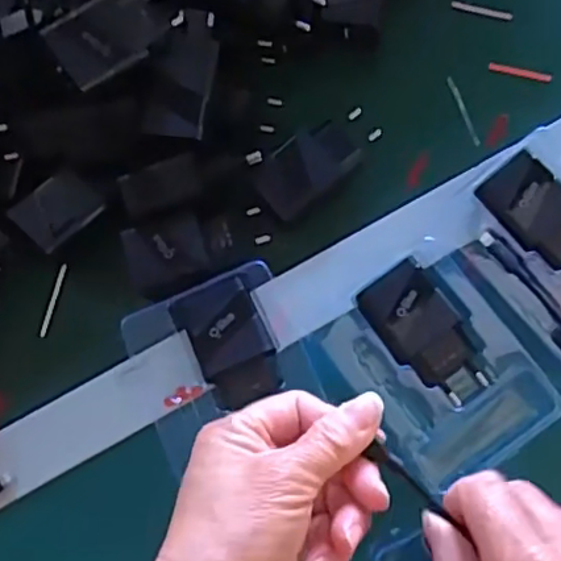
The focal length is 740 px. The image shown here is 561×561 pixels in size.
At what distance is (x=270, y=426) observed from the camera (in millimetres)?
322

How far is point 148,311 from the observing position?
0.407 m

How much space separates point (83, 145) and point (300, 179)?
0.413ft

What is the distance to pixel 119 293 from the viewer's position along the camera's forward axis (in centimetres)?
44.2

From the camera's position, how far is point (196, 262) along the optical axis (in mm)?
425

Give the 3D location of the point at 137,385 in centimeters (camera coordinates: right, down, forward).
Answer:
(-8.2, 6.1, 42.9)

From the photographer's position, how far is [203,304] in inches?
15.82

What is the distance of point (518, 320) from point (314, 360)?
0.371ft

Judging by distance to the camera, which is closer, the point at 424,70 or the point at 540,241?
the point at 540,241

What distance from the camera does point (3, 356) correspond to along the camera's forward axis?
44.6 cm

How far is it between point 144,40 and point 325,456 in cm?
25.7

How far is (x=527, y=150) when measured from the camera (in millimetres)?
406

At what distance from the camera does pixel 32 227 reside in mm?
431

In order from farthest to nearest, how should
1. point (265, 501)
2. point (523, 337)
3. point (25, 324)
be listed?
point (25, 324), point (523, 337), point (265, 501)

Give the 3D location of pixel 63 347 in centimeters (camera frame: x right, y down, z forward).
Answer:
(-12.9, 4.0, 44.8)

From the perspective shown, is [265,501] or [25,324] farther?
[25,324]

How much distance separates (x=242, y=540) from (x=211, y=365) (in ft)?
0.459

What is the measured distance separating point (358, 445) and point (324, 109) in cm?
22.6

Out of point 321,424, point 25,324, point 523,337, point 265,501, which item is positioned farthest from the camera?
point 25,324

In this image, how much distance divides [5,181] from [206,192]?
0.120 metres

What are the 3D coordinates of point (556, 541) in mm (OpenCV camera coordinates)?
(101, 96, 262)

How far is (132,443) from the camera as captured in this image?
0.430 metres

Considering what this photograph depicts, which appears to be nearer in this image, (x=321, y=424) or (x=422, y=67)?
(x=321, y=424)
